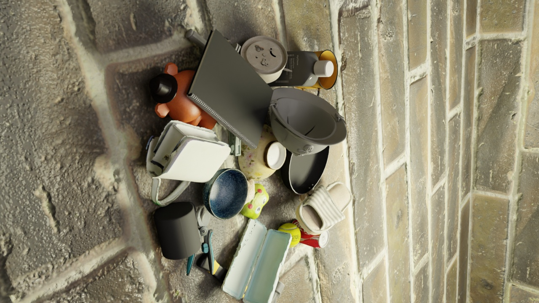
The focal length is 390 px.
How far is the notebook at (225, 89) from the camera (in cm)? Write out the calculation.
Edge pixels: (214, 30), (255, 148)
Real span ≈ 24.8 cm
Span in the image = √((255 - 214)² + (148 - 30)²) = 125 px
Distance = focal length × real span / span in the image = 390 × 24.8 / 125 = 77.4 cm
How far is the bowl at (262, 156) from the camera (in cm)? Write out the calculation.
Edge pixels: (241, 171), (278, 141)
Real span ≈ 11.7 cm
Span in the image = √((278 - 241)² + (171 - 141)²) = 48 px
Distance = focal length × real span / span in the image = 390 × 11.7 / 48 = 95.1 cm
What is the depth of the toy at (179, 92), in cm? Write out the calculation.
Edge pixels: (167, 63), (212, 128)
Real span ≈ 15.2 cm
Span in the image = √((212 - 167)² + (128 - 63)²) = 79 px
Distance = focal length × real span / span in the image = 390 × 15.2 / 79 = 75.0 cm
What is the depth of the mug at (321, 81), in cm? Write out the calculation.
Edge pixels: (295, 87), (333, 87)
Real span ≈ 9.8 cm
Span in the image = 333 - 295 = 38 px
Distance = focal length × real span / span in the image = 390 × 9.8 / 38 = 100.6 cm
